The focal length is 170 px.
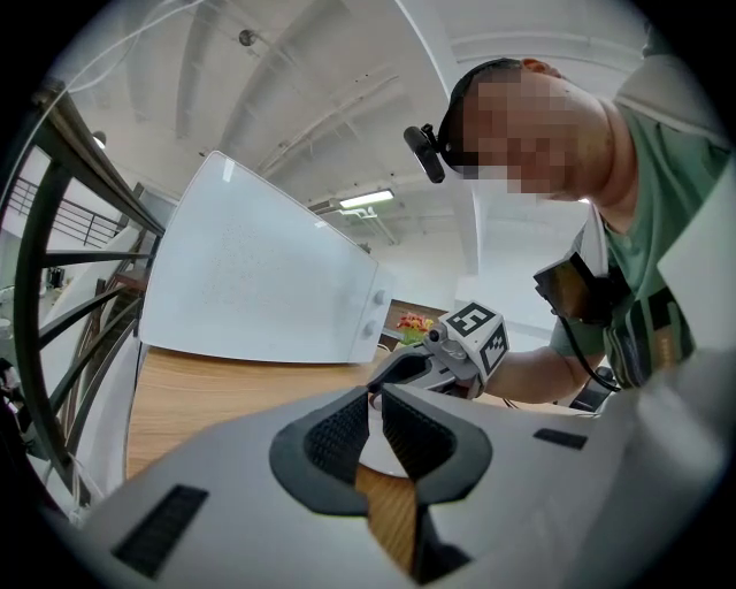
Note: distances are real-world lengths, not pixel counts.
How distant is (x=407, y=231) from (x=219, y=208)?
4250 millimetres

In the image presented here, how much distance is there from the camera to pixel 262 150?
8.857 feet

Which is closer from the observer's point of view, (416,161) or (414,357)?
(414,357)

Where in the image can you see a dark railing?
(27, 288)

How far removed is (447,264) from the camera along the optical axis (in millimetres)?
3323

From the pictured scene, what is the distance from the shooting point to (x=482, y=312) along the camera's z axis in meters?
0.209

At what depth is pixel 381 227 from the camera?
139.49 inches

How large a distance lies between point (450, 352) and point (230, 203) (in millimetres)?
324

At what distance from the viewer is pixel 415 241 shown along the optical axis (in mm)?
3805

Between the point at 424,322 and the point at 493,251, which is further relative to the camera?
the point at 493,251

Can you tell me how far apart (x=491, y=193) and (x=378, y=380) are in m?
3.252

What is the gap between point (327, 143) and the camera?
93.59 inches

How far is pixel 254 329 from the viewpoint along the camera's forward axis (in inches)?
8.19

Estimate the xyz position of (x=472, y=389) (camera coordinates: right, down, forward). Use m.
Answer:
(0.130, 0.118, 0.188)

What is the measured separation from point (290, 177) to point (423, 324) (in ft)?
15.463

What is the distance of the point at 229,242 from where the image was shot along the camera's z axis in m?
0.164

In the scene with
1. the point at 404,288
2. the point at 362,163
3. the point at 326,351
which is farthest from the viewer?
the point at 404,288

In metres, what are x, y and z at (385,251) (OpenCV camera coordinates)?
(0.380, -1.138, 4.196)
